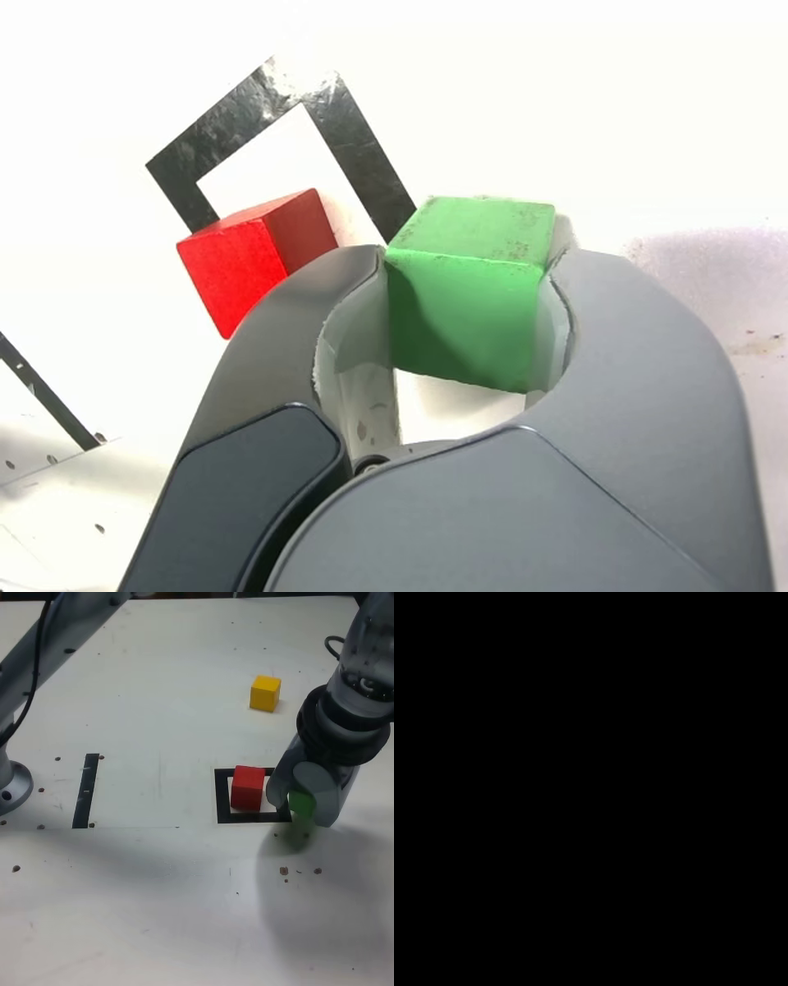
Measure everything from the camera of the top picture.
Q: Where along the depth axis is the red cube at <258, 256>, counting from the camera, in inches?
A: 6.2in, roughly.
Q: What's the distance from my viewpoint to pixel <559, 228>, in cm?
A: Approximately 16.6cm.
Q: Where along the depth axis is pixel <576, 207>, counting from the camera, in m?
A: The depth is 0.161m.
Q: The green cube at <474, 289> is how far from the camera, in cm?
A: 11.0cm from the camera.
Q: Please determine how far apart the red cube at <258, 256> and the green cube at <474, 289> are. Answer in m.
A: 0.080m
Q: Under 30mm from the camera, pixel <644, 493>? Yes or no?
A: No.
